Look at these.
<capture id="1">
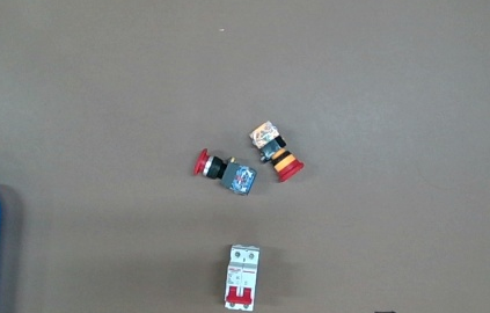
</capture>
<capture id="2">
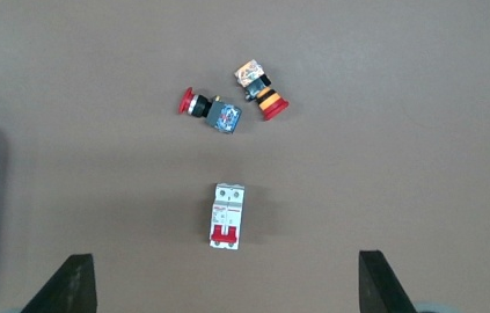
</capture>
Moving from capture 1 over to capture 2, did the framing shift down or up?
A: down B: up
A
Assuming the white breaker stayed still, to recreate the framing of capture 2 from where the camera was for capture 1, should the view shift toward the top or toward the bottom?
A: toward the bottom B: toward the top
A
